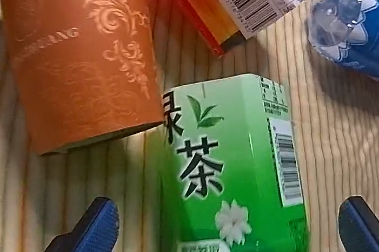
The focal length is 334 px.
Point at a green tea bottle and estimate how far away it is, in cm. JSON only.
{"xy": [236, 212], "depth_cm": 11.3}
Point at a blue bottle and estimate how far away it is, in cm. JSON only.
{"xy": [372, 38], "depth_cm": 22.5}
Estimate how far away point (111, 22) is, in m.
0.10
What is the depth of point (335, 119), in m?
0.25
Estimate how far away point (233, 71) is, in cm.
20.9
